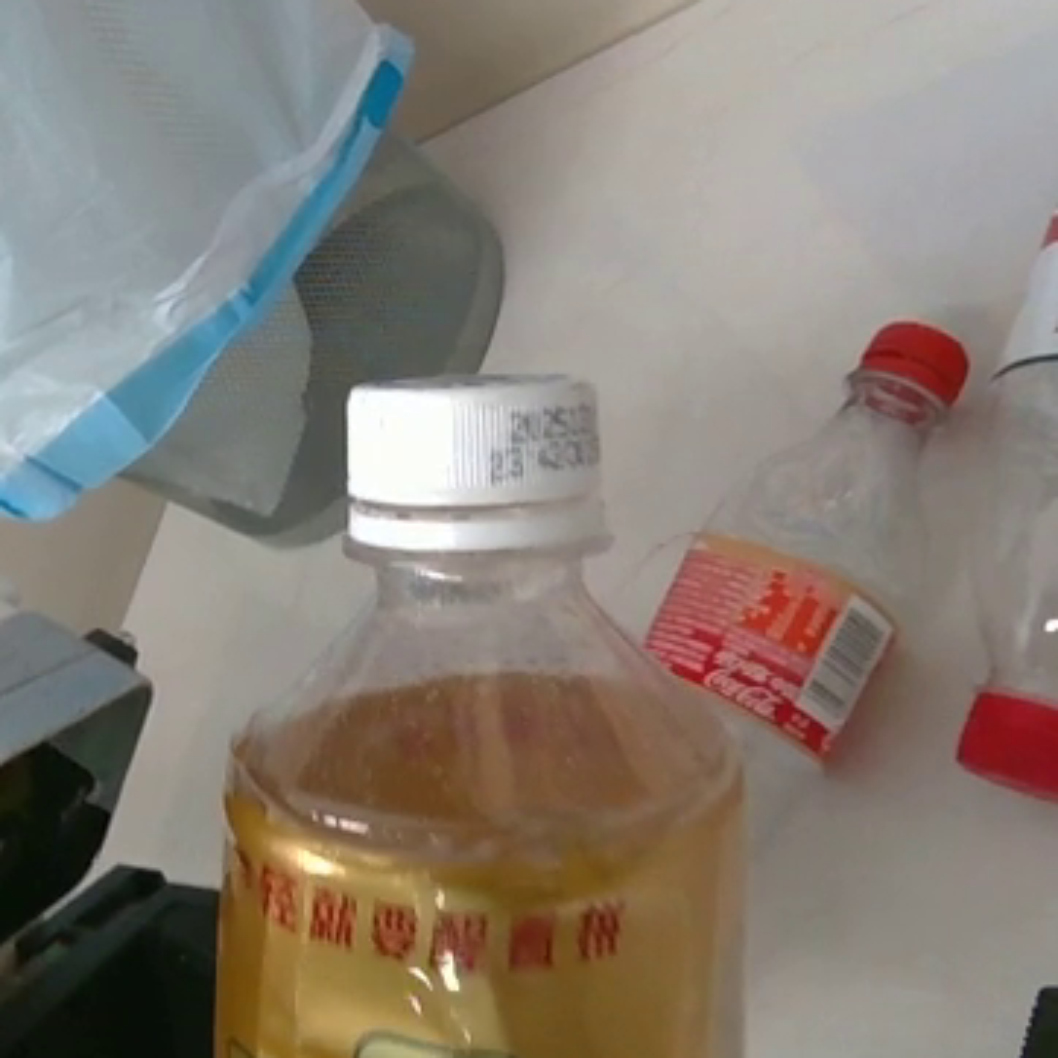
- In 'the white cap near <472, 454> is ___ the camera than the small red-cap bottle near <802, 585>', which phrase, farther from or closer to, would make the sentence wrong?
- Farther from.
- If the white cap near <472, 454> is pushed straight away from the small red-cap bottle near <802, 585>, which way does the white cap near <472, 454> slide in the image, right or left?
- Left.
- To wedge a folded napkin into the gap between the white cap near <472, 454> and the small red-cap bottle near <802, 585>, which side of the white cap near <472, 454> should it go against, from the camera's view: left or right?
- Right.
